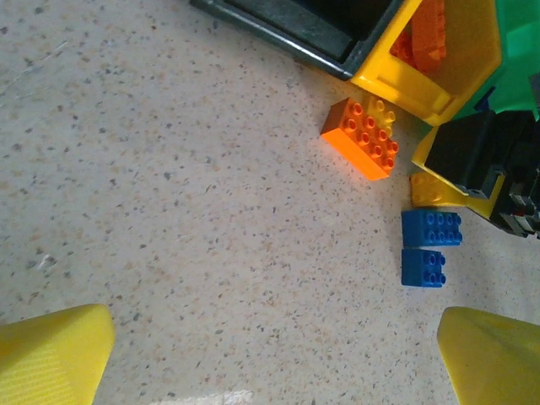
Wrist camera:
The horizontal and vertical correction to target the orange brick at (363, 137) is 6 cm to the right and 1 cm up.
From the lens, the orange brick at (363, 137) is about 24 cm away.
